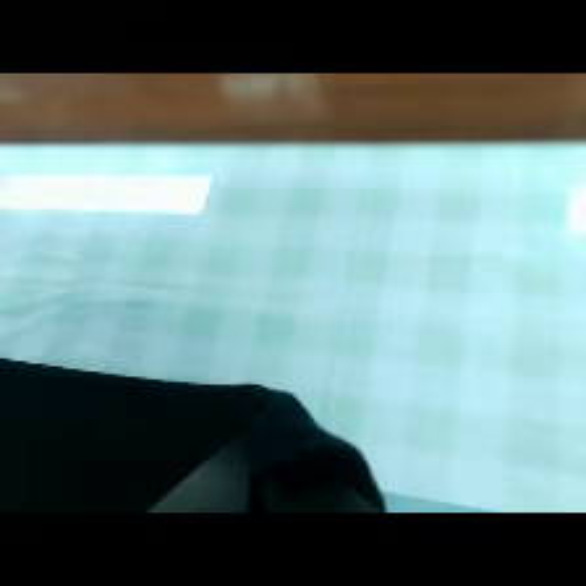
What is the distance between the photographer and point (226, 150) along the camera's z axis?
0.690 metres

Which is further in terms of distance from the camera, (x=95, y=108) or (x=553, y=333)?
(x=95, y=108)

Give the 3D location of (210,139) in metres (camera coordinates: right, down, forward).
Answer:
(-0.052, -0.219, 0.705)

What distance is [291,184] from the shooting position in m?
0.648

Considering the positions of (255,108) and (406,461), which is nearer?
(406,461)

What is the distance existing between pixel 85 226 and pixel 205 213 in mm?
149

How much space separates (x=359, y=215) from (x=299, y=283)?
0.095 metres

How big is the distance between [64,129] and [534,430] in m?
0.627

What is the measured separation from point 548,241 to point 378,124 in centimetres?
21.3

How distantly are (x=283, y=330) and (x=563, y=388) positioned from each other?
243 millimetres

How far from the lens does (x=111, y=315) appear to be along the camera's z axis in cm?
63.7

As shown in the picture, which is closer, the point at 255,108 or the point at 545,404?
the point at 545,404

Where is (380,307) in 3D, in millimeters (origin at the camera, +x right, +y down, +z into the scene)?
(117, -17, 558)

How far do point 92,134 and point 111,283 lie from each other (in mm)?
215

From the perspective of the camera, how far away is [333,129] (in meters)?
0.653

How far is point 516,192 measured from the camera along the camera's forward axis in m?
0.572

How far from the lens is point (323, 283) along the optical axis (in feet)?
1.921

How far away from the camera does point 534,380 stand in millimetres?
494

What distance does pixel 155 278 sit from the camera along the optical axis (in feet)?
2.109

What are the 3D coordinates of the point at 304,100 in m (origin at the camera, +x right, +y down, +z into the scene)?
(0.053, -0.239, 0.637)

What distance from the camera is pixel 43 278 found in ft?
2.244
